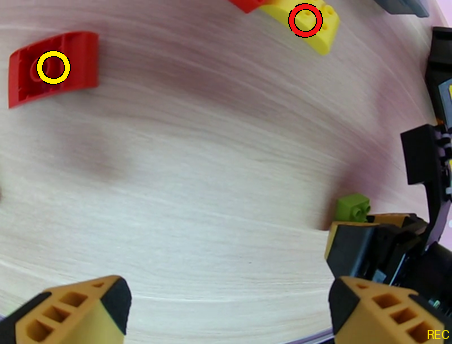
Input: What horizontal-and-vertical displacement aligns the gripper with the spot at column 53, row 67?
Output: Shift it 9.1 centimetres left and 9.5 centimetres up.
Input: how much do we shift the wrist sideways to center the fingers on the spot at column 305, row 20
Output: From here, 4.9 centimetres right.
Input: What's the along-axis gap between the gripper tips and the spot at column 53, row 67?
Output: Approx. 4.3 centimetres.
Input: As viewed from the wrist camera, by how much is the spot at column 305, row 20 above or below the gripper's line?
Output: 11.9 centimetres up relative to the gripper axis.
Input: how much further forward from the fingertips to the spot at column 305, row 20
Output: About 9.8 centimetres along the axis.
